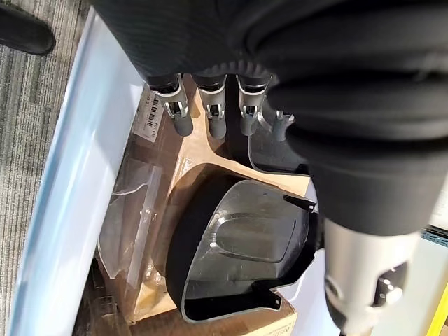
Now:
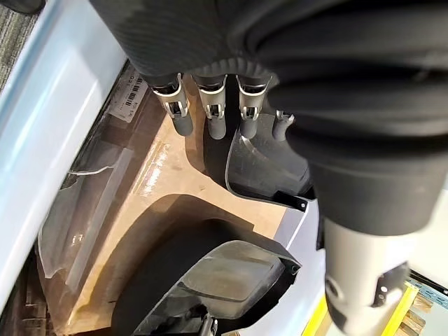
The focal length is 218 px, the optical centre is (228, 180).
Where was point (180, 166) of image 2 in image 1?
[206, 155]
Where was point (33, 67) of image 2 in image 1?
[83, 75]
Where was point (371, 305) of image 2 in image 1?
on the gripper
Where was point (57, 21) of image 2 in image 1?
[95, 34]
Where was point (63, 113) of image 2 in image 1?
[112, 108]
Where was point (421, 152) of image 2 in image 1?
on the gripper
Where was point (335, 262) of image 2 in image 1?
on the gripper
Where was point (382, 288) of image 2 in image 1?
on the gripper
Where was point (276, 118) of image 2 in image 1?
on the gripper
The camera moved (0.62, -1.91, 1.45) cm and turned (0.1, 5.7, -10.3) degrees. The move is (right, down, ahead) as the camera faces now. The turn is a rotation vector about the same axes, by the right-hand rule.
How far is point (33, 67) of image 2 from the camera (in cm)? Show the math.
Match in image 1: (83, 75)
Lens distortion: small
Without the rotation = (83, 75) rotated by (-0.1, -5.7, 10.3) degrees = (73, 40)
Parallax in x = 73 − 33 = 40 px
Pixels from centre = 73 − 228 = -155 px
Depth = (focal length × move right − pixels from centre × move ahead) ÷ parallax = (218 × 0.62 − (-155) × 1.45) ÷ 40 = (135.16 − (-224.75)) ÷ 40 = 359.91 ÷ 40 = 9.0 cm
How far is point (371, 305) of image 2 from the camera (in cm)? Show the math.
Match in image 1: it moves with the camera, so can't triangulate
Depth by eye ≈ 6.8 cm
